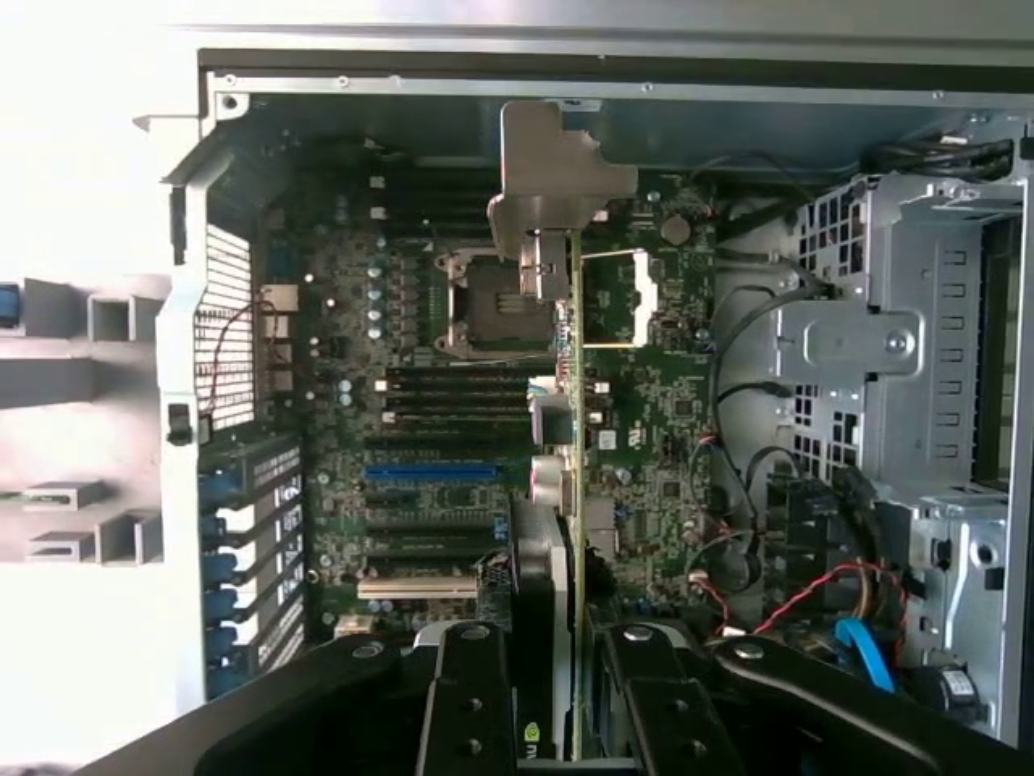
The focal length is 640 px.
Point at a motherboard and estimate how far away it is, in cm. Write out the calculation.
Location: (417, 364)
Opposite edges: (276, 398), (706, 382)
Span in pixels = sqrt((706 - 276)^2 + (398 - 382)^2) = 430 px
Physical span: about 29.4 cm
Distance from the camera = focal length * physical span / span in pixels = 640 * 29.4 / 430 = 43.8 cm
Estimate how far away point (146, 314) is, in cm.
41.5
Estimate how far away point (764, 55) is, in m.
0.292
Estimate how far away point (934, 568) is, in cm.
36.8
